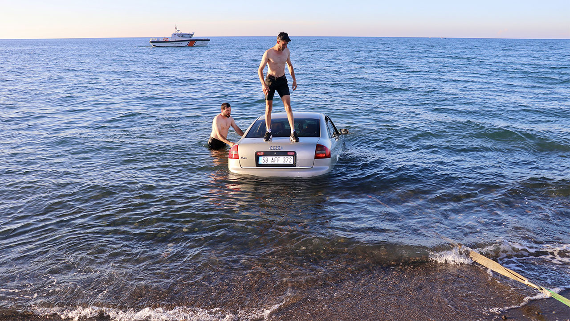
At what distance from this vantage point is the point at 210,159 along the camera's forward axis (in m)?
9.01

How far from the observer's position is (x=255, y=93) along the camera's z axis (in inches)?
829

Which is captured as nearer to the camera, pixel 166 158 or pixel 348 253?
pixel 348 253

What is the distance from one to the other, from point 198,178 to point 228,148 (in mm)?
2239

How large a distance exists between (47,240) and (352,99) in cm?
1546

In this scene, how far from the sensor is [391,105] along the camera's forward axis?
661 inches

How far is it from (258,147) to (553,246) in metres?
4.48

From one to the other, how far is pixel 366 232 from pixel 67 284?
368 centimetres

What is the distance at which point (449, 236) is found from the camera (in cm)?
524

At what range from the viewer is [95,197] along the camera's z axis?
6715mm

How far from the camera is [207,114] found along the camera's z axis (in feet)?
50.4

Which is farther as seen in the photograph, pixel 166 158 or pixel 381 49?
pixel 381 49

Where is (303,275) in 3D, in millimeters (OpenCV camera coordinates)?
(205, 1279, 4289)

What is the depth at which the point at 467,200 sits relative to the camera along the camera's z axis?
654 centimetres

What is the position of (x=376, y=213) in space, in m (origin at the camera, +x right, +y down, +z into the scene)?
(1.42, 0.83, 6.02)

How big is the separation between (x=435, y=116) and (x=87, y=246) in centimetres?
1270

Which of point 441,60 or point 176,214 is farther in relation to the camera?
point 441,60

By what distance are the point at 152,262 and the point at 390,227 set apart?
3.23 meters

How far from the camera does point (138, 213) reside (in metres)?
6.07

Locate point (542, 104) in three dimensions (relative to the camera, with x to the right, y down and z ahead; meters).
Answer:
(10.80, -2.33, 16.22)

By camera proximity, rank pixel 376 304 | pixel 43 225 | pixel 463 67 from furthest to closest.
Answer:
pixel 463 67 → pixel 43 225 → pixel 376 304

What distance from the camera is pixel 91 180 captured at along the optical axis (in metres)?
7.57

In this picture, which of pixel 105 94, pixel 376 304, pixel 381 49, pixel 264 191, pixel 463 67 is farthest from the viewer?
pixel 381 49
